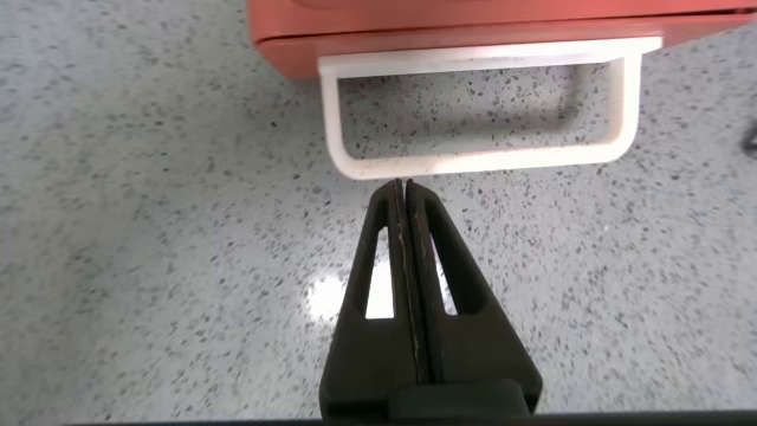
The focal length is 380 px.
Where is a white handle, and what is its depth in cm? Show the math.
Pixel: (619, 51)
Opposite edges: (324, 119), (638, 99)
Span in the image = sqrt((638 - 324)**2 + (119 - 99)**2) = 315 px
Real span ~ 14.7 cm
Distance from the camera = focal length * real span / span in the image = 380 * 14.7 / 315 = 17.7 cm
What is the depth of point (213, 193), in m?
0.216
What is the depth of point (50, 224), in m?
0.213
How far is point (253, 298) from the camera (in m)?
0.228
